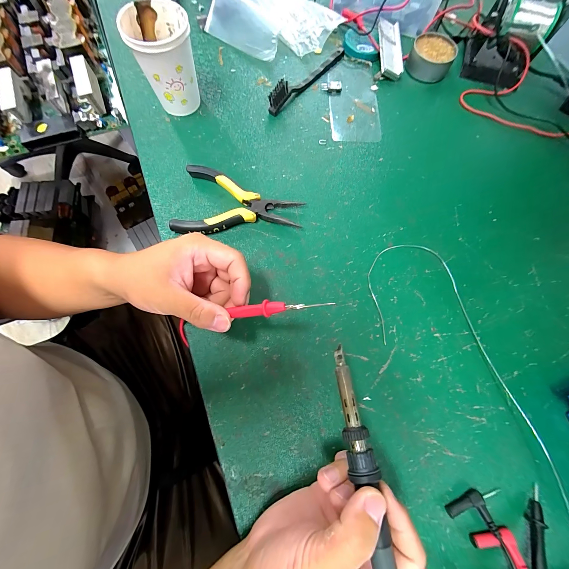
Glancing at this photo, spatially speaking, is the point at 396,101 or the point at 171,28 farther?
the point at 396,101

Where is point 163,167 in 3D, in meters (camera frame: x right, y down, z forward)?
(-0.155, -0.150, 0.323)

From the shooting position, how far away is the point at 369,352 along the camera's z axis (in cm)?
26.8

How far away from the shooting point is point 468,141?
1.178 ft

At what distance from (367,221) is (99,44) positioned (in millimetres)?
479

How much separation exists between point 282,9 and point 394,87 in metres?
0.228

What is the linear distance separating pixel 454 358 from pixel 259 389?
0.210 meters

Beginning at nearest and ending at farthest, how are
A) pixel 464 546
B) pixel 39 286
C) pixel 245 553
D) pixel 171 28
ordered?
1. pixel 245 553
2. pixel 464 546
3. pixel 39 286
4. pixel 171 28

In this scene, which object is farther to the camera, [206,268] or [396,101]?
[396,101]

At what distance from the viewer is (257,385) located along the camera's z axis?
0.253 metres

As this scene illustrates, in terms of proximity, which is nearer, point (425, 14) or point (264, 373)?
point (264, 373)

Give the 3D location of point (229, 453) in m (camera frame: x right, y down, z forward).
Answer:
(-0.052, 0.159, 0.236)

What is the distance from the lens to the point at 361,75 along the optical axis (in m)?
0.386

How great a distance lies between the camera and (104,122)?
13.02 inches

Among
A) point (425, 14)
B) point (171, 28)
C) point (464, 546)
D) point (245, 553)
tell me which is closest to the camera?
point (245, 553)

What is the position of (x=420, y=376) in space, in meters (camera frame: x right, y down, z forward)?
(0.142, 0.096, 0.263)

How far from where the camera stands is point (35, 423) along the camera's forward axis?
8.90 inches

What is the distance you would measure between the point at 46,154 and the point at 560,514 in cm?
178.3

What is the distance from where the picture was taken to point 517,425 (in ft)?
0.826

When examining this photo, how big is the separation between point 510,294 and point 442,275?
0.261 ft

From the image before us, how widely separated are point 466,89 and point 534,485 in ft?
1.679

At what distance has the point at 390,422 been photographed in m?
0.249

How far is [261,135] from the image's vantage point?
345 mm
